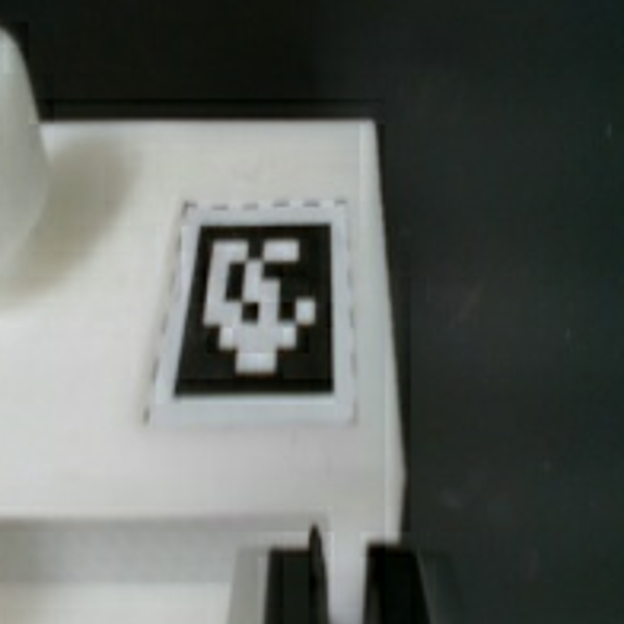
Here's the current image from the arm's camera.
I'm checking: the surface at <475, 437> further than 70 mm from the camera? yes
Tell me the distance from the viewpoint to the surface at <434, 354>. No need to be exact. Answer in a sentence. Its depth is about 139 mm.
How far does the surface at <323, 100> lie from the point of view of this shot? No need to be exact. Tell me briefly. Around 118 mm.
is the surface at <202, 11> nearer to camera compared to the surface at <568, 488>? yes
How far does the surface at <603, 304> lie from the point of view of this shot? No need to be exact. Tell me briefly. Around 133 mm.
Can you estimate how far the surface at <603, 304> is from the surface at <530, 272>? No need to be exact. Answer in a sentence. My estimate is 21 mm.
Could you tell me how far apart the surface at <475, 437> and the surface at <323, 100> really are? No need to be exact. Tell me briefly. 73 mm or so.
